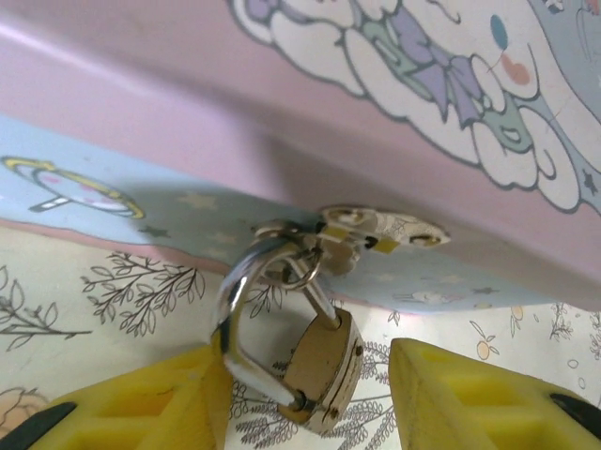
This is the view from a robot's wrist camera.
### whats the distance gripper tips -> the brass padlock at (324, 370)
0.005 m

